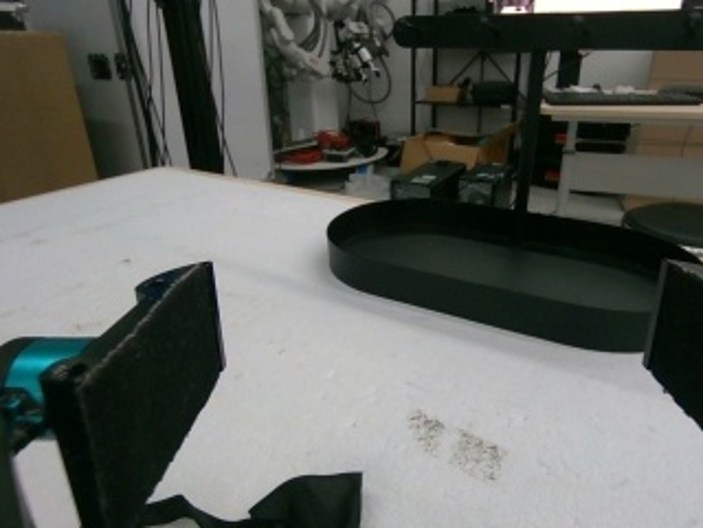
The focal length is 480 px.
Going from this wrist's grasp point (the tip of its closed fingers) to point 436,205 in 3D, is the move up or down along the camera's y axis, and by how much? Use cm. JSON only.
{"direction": "up", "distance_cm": 6.4}

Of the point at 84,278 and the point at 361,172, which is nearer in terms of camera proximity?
the point at 84,278

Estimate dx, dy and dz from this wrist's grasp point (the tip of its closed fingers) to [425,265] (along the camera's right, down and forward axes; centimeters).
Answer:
(4.9, -0.5, 30.4)

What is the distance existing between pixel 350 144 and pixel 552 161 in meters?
1.25

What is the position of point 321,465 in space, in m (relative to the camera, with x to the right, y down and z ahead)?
(-0.013, 0.094, 0.225)

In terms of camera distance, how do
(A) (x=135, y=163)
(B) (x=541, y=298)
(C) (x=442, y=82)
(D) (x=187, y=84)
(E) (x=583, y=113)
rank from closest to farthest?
(B) (x=541, y=298) → (E) (x=583, y=113) → (D) (x=187, y=84) → (A) (x=135, y=163) → (C) (x=442, y=82)

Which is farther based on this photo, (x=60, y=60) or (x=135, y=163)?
(x=135, y=163)

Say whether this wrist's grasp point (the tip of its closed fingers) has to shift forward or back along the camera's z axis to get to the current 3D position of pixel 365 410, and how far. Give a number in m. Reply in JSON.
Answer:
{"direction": "forward", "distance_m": 0.145}

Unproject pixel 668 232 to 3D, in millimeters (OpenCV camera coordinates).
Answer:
(710, -71, 1018)

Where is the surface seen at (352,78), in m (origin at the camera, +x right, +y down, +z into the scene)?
(0.012, -1.153, 2.962)

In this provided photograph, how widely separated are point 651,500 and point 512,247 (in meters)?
0.28

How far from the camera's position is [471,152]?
2514 mm

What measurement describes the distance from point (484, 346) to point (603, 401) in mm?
77

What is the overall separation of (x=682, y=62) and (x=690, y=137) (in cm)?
34.0

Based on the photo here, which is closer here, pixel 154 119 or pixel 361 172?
pixel 154 119

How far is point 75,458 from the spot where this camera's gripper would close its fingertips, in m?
0.07

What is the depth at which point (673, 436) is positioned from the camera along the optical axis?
224 mm

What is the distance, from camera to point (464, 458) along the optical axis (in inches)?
8.76

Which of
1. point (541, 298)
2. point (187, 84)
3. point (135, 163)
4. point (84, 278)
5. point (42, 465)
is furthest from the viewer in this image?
point (135, 163)

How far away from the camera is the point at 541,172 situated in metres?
2.72

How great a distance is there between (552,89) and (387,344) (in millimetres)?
1628

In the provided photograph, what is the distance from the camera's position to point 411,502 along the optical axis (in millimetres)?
204

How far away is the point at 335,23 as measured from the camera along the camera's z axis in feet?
10.11

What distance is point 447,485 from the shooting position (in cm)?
21.0

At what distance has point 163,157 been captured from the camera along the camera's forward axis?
5.913 ft

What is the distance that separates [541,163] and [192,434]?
2.75 metres

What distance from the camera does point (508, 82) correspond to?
112.53 inches
